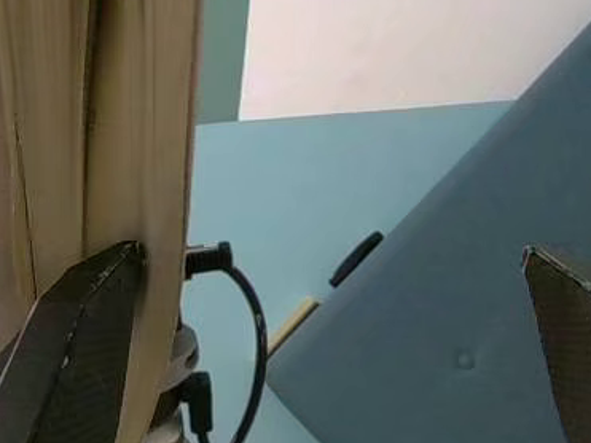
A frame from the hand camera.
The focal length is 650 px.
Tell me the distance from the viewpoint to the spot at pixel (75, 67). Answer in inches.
Somewhere near 4 in.
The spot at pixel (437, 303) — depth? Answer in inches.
The spot at pixel (437, 303) sits about 35 in away.
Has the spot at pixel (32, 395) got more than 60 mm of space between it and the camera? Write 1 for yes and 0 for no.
1
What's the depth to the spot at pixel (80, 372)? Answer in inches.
About 3 in from the camera.
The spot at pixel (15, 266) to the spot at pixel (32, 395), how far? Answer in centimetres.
They're about 4 cm apart.
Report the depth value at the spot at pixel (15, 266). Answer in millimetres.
Depth: 108 mm.
